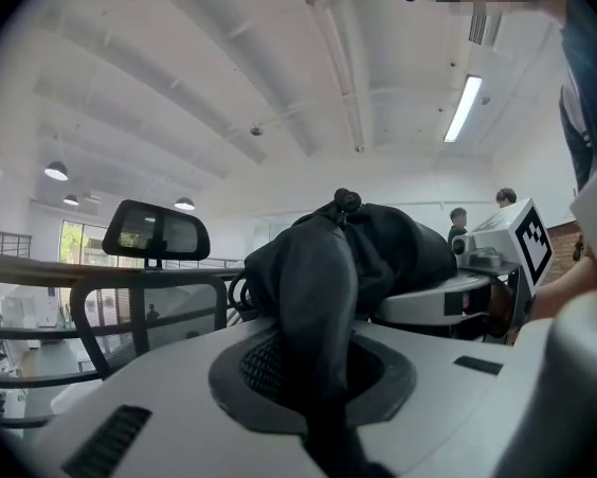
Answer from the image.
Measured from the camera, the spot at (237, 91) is 6.7ft away.
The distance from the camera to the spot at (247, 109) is 8.0ft.
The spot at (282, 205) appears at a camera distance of 12.8ft.
